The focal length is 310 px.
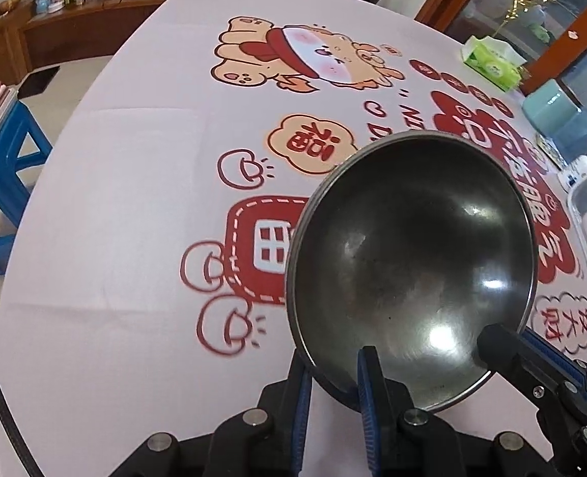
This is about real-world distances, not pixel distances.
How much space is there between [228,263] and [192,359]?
72mm

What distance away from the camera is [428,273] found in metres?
0.13

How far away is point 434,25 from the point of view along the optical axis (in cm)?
111.1

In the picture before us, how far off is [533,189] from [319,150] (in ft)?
1.19

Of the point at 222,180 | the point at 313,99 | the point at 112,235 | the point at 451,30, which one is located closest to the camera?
the point at 112,235

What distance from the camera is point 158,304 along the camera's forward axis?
196 mm

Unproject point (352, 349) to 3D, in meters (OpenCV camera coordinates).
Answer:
(0.024, 0.045, 0.119)

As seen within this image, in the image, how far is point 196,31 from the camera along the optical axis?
14.16 inches

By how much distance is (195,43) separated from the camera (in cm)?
34.4

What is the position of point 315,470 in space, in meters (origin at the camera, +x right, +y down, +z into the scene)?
(0.011, 0.151, 0.165)

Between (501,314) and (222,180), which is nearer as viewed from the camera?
(501,314)

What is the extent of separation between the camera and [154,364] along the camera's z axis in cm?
17.7

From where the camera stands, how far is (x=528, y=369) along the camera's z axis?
0.285ft

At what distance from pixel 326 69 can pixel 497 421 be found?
0.44 m

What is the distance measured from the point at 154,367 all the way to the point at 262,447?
0.14 metres

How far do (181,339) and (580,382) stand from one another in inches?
8.75

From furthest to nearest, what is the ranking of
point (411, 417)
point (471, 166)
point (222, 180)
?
1. point (222, 180)
2. point (471, 166)
3. point (411, 417)

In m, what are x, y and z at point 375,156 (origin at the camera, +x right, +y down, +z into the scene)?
(0.030, -0.031, 0.111)

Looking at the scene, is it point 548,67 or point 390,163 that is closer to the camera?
point 390,163

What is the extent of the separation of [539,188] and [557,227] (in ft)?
0.24

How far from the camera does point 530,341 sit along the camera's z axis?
0.343 ft

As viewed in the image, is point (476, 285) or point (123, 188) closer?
point (476, 285)

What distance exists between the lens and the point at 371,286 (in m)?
0.13
